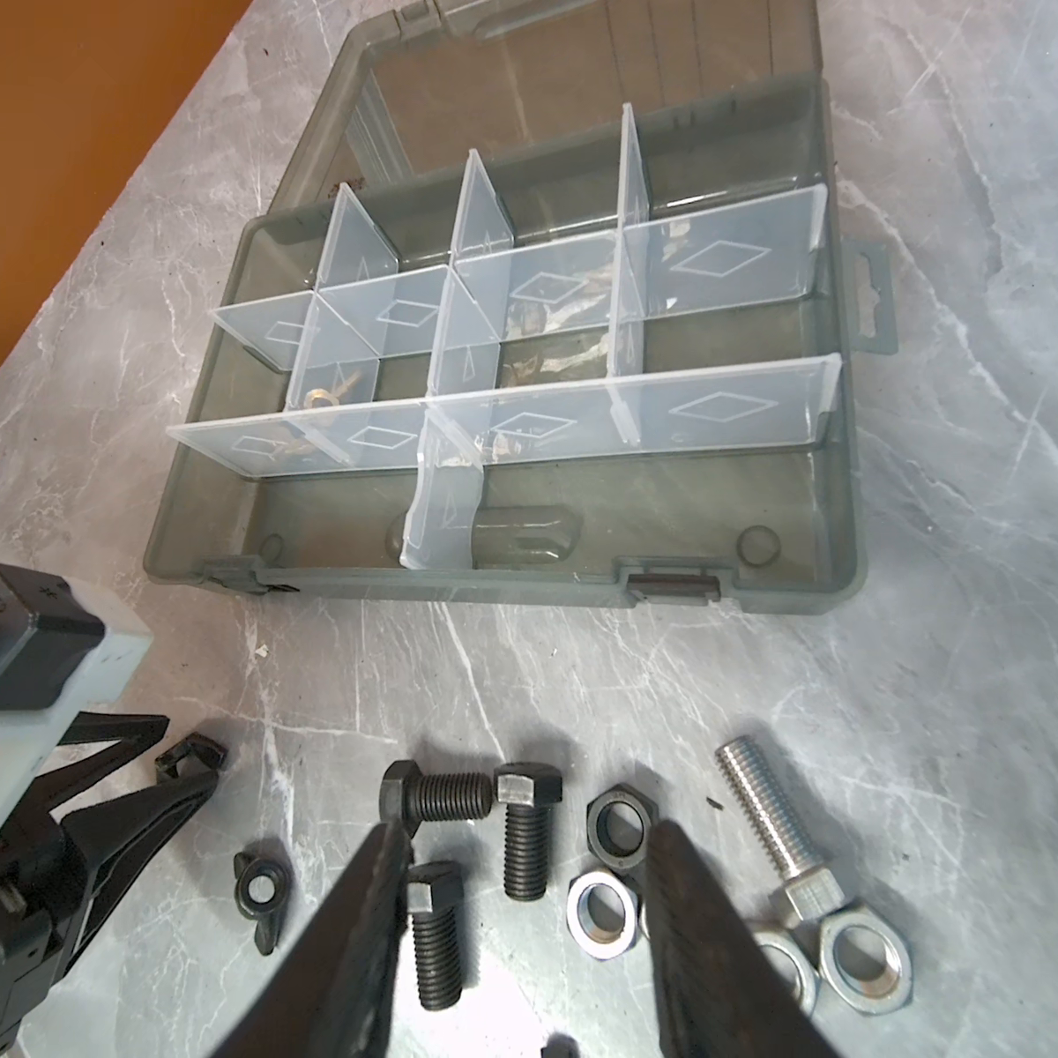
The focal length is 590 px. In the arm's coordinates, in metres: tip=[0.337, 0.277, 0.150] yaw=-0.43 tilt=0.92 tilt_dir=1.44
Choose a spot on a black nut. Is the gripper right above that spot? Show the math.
Black nut: pixel (622, 857)
Spot straight below the gripper: (655, 808)
Error right in the picture ≈ -0.010 m
Error up in the picture ≈ -0.014 m
Picture right, in the arm's axes = (cos(yaw), sin(yaw)) = (cos(-0.43), sin(-0.43)) = (0.909, -0.417)
Picture up, in the arm's axes = (-sin(yaw), cos(yaw)) = (0.417, 0.909)
Move = error right × picture right + error up × picture up = -0.010 × (0.909, -0.417) + (-0.014) × (0.417, 0.909) = (-0.015, -0.009) m
New position = tip + move = (0.337, 0.277) + (-0.015, -0.009) = (0.322, 0.268) m
Length of the move = √((-0.015)² + (-0.009)²) = 0.017 m
Lined up (within 0.02 m)? 0.017 < 0.02, so yes
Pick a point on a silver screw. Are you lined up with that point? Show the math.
Silver screw: pixel (792, 850)
Spot straight below the gripper: (655, 808)
Error right in the picture ≈ 0.043 m
Error up in the picture ≈ -0.010 m
Picture right, in the arm's axes = (cos(yaw), sin(yaw)) = (cos(-0.43), sin(-0.43)) = (0.909, -0.417)
Picture up, in the arm's axes = (-sin(yaw), cos(yaw)) = (0.417, 0.909)
Move = error right × picture right + error up × picture up = 0.043 × (0.909, -0.417) + (-0.010) × (0.417, 0.909) = (0.035, -0.027) m
New position = tip + move = (0.337, 0.277) + (0.035, -0.027) = (0.372, 0.250) m
Length of the move = √(0.035² + (-0.027)²) = 0.044 m
Lined up (within 0.02 m)? 0.044 ≥ 0.02, so no
